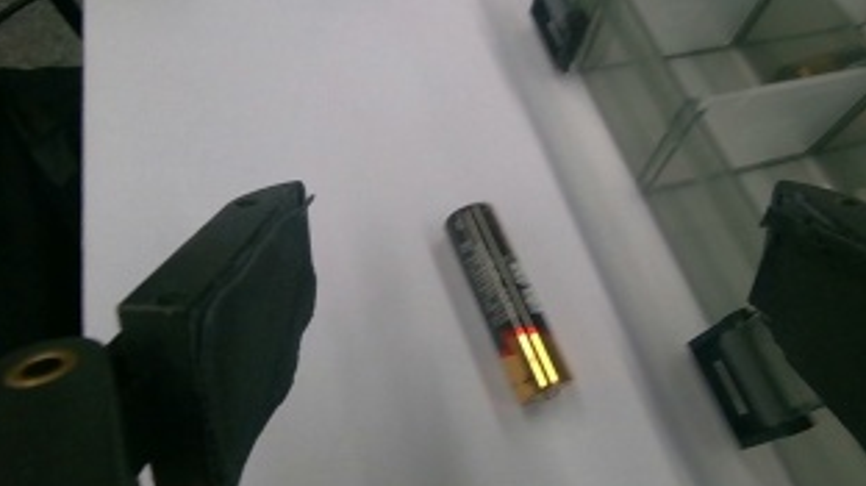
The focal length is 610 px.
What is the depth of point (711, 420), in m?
0.149
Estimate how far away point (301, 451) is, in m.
0.133
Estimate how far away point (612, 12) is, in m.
0.167
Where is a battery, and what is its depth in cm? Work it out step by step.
Pixel: (506, 304)
Opposite edges: (464, 207), (546, 392)
Span in the image = √((546 - 464)² + (392 - 207)²) = 202 px
True span ≈ 4.9 cm
Depth = focal length × true span / span in the image = 610 × 4.9 / 202 = 14.8 cm
